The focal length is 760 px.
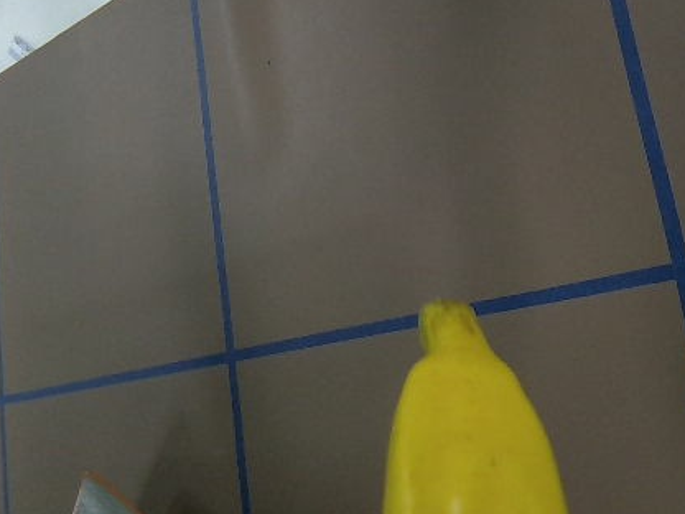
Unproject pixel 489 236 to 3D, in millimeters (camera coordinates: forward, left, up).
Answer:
(526, -103, 14)

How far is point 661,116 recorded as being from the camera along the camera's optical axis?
0.449 meters

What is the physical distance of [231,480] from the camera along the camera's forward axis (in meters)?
0.689

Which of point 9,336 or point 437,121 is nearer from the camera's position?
point 437,121

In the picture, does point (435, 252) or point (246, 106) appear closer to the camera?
point (435, 252)

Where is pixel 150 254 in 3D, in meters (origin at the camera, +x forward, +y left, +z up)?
(0.778, 0.189, 0.003)

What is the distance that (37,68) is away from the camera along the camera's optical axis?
3.061 feet

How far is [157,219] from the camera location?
0.772m

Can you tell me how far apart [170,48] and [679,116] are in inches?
20.14

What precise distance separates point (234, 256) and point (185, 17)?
0.817ft

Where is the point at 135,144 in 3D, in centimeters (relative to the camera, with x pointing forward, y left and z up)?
(80.1, 21.1, 11.7)

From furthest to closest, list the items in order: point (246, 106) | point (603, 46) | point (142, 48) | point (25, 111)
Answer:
1. point (25, 111)
2. point (142, 48)
3. point (246, 106)
4. point (603, 46)

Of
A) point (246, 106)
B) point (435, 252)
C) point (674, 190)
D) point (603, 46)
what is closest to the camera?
point (674, 190)

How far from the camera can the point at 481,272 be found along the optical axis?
1.741 ft

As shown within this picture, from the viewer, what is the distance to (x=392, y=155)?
585 millimetres

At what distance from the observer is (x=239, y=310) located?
0.691 meters

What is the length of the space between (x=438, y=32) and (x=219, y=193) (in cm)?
26.4

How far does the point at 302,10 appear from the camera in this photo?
65.3 centimetres

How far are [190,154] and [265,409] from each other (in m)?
0.255

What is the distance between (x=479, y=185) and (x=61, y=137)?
0.556 m

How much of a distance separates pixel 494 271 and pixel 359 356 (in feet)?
0.451

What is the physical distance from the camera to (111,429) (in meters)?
0.809

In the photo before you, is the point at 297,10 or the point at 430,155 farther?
the point at 297,10
